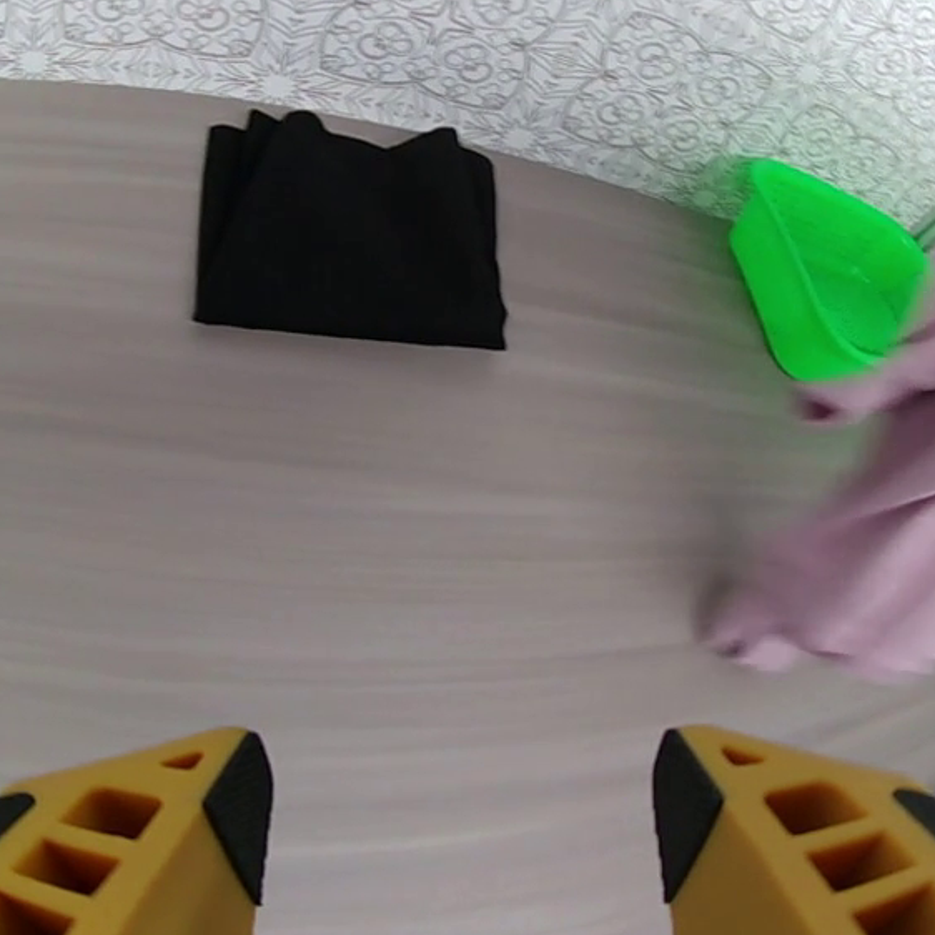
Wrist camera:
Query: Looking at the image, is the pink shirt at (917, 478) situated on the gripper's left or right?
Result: right
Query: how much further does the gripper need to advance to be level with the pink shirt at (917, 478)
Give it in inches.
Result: 7.2
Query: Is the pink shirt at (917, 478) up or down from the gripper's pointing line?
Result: down
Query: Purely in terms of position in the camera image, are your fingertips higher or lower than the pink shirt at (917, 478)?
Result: lower
